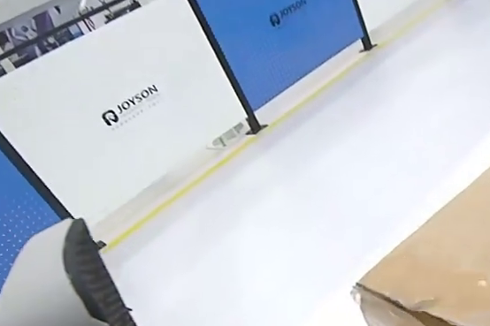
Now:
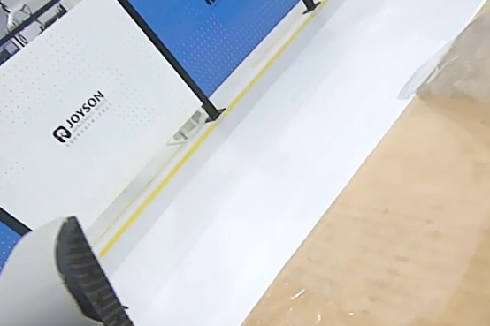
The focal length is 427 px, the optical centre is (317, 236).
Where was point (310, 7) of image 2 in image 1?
[367, 47]
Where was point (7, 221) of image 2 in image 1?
[41, 190]
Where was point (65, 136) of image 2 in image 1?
[112, 120]
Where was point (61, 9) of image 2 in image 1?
[134, 3]
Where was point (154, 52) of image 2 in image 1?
[213, 59]
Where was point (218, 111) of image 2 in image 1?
[261, 126]
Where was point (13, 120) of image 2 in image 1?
[68, 95]
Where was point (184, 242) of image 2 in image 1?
[203, 243]
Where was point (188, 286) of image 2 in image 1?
[200, 287]
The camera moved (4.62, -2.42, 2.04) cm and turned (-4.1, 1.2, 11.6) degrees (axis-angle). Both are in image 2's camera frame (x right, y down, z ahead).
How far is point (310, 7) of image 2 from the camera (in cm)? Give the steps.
In image 1: (367, 47)
Lens distortion: small
Without the rotation = (367, 47) rotated by (4.1, -1.2, -11.6) degrees = (316, 4)
Parallax in x = 316 - 310 = 6 px, too small to triangulate
Depth by eye ≈ 335.2 cm
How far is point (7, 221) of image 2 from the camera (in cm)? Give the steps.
In image 1: (41, 190)
Lens distortion: too large to triangulate
Depth by eye ≈ 232.1 cm
